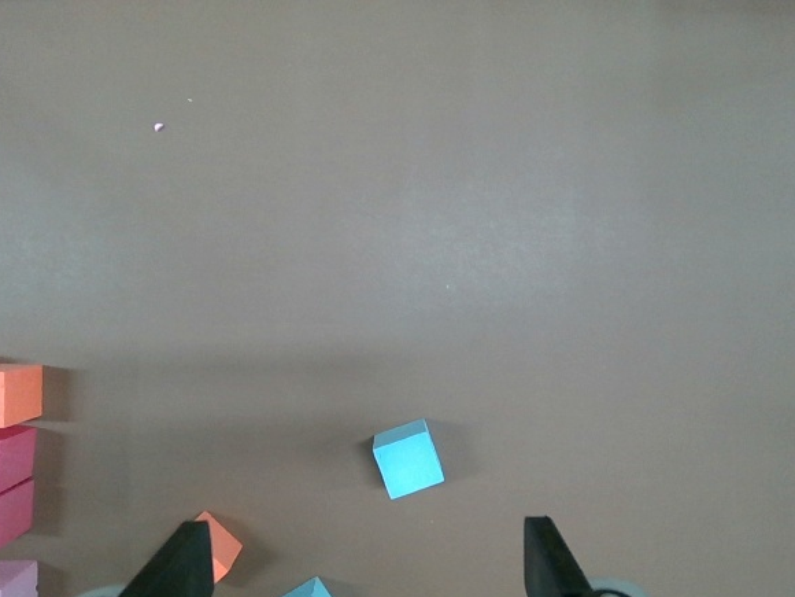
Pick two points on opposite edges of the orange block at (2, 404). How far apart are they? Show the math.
Actual span ~ 6.6 cm
Edges: (2, 364), (2, 427)
Span in the image = 427 - 364 = 63 px
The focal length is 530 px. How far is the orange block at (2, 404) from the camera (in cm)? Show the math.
Distance = focal length * actual span / span in the image = 530 * 6.6 / 63 = 55.5 cm
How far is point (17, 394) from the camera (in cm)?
55.7
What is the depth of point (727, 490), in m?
0.628
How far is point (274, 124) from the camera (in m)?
0.589
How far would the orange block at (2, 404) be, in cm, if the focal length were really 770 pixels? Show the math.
Distance = focal length * actual span / span in the image = 770 * 6.6 / 63 = 80.7 cm
